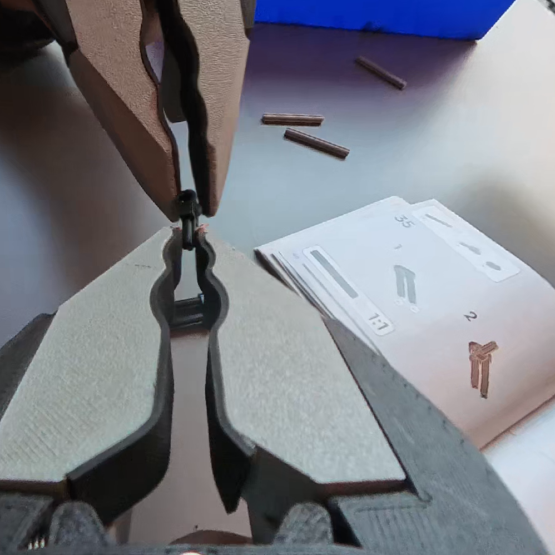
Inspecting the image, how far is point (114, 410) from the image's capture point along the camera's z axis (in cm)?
7.0

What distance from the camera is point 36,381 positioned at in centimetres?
7.2

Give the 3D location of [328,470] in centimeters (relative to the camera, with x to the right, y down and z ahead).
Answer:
(0.6, 2.8, 6.9)

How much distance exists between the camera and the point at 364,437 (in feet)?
0.247

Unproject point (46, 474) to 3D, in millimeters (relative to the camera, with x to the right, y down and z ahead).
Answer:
(-33, 28, 59)

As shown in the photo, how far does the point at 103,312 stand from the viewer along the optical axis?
0.091 meters

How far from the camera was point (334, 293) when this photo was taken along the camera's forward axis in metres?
0.206

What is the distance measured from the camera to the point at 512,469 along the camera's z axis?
194 mm

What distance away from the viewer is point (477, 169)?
31.3 cm

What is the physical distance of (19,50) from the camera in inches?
9.59

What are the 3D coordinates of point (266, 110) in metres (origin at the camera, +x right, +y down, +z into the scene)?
(-0.011, -0.105, 0.284)

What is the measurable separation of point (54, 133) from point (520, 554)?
24.3 centimetres

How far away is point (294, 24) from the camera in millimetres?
348
